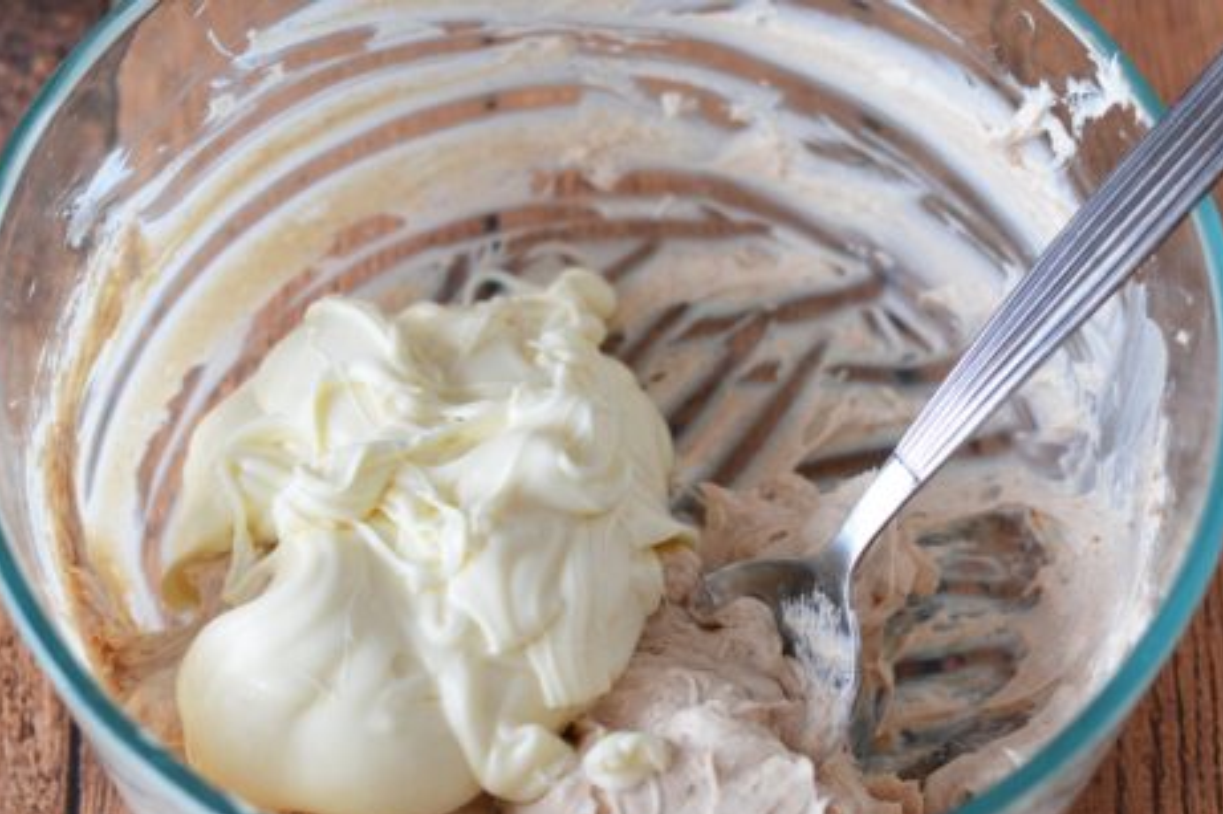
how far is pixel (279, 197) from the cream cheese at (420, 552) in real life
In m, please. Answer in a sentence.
The real-world distance between the cream cheese at (420, 552) and pixel (279, 197) is approximately 0.093 m.
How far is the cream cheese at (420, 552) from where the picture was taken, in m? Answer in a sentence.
Seen from the camera, the cream cheese at (420, 552) lies at a depth of 0.482 m.
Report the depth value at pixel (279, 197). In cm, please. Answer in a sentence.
The camera sees pixel (279, 197) at a depth of 54.6 cm.
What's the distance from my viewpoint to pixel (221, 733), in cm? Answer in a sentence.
Pixel (221, 733) sits 47.5 cm from the camera.
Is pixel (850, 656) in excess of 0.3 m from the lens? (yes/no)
yes
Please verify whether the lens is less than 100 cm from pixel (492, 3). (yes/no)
yes
